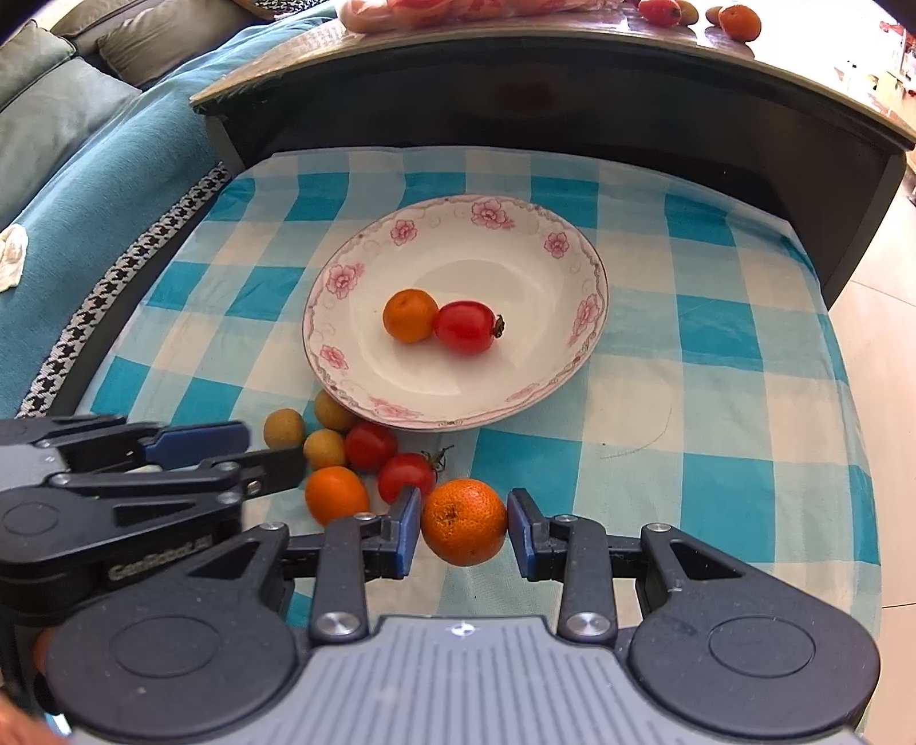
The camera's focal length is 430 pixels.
How should the red tomato located at [465, 327] be displaced, using the camera's left/right, up/down and forward/back directions, so that it sits where the floral-rimmed white plate located at [510, 254] is?
3.1 centimetres to the right; 6.0 centimetres up; 4.8 centimetres forward
Would the red tomato located at [465, 327] turn out too wide for fingers spreading to 4.7 centimetres? (yes/no)
No
